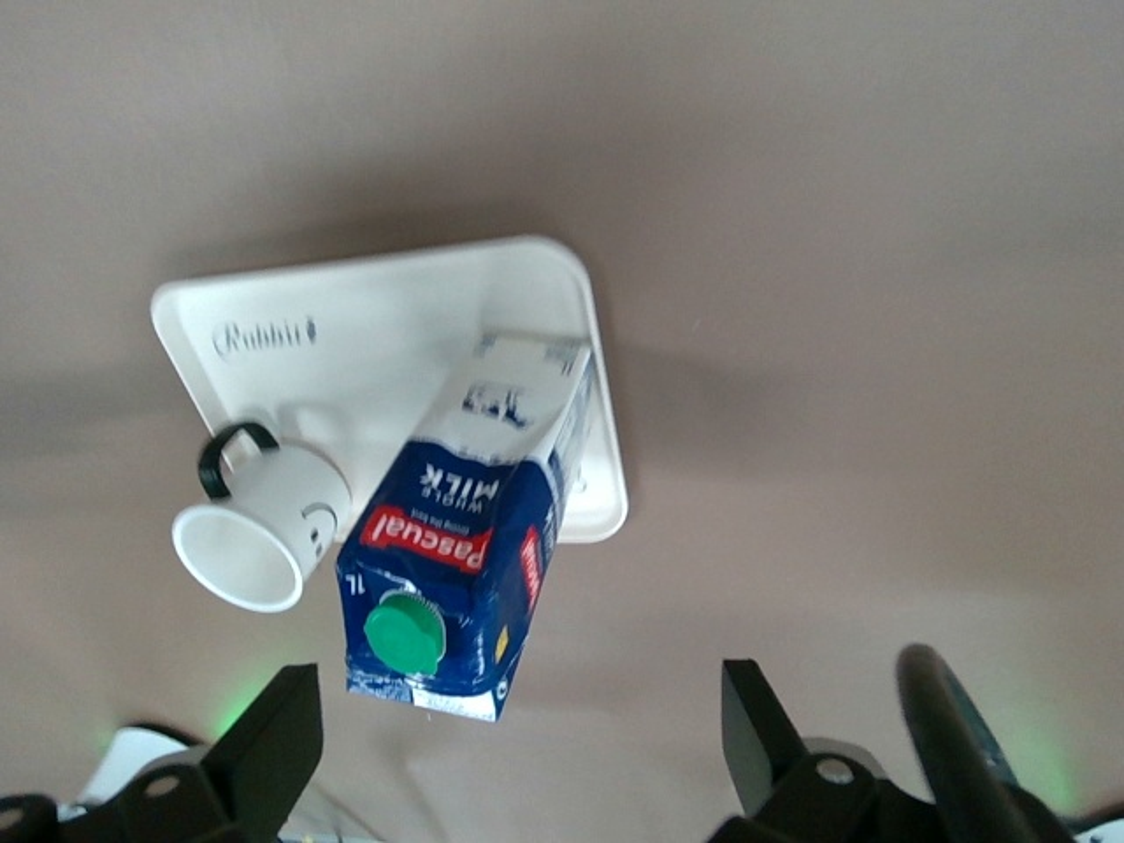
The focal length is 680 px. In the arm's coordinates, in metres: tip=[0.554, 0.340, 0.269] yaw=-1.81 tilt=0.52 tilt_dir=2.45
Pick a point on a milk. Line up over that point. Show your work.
Milk: pixel (464, 547)
Spot straight below the gripper: (657, 275)
Gap right in the image ~ -0.052 m
Gap up in the image ~ -0.053 m
Image right, in the arm's axes = (cos(yaw), sin(yaw)) = (cos(-1.81), sin(-1.81)) = (-0.237, -0.972)
Image up, in the arm's axes = (-sin(yaw), cos(yaw)) = (0.972, -0.237)
Move = gap right * image right + gap up * image up = -0.052 * (-0.237, -0.972) + (-0.053) * (0.972, -0.237) = (-0.039, 0.063) m
New position = tip + move = (0.554, 0.340) + (-0.039, 0.063) = (0.515, 0.403) m
Distance to move = sqrt((-0.039)**2 + 0.063**2) = 0.074 m
Lined up already (within 0.02 m)? 0.074 >= 0.02, so no
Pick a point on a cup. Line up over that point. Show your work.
Cup: pixel (264, 529)
Spot straight below the gripper: (657, 275)
Gap right in the image ~ -0.224 m
Gap up in the image ~ -0.148 m
Image right, in the arm's axes = (cos(yaw), sin(yaw)) = (cos(-1.81), sin(-1.81)) = (-0.237, -0.972)
Image up, in the arm's axes = (-sin(yaw), cos(yaw)) = (0.972, -0.237)
Move = gap right * image right + gap up * image up = -0.224 * (-0.237, -0.972) + (-0.148) * (0.972, -0.237) = (-0.091, 0.253) m
New position = tip + move = (0.554, 0.340) + (-0.091, 0.253) = (0.463, 0.593) m
Distance to move = sqrt((-0.091)**2 + 0.253**2) = 0.269 m
Lined up already (within 0.02 m)? 0.269 >= 0.02, so no
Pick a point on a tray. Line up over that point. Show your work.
Tray: pixel (353, 317)
Spot straight below the gripper: (657, 275)
Gap right in the image ~ -0.191 m
Gap up in the image ~ -0.041 m
Image right, in the arm's axes = (cos(yaw), sin(yaw)) = (cos(-1.81), sin(-1.81)) = (-0.237, -0.972)
Image up, in the arm's axes = (-sin(yaw), cos(yaw)) = (0.972, -0.237)
Move = gap right * image right + gap up * image up = -0.191 * (-0.237, -0.972) + (-0.041) * (0.972, -0.237) = (0.005, 0.195) m
New position = tip + move = (0.554, 0.340) + (0.005, 0.195) = (0.559, 0.535) m
Distance to move = sqrt(0.005**2 + 0.195**2) = 0.195 m
Lined up already (within 0.02 m)? 0.195 >= 0.02, so no
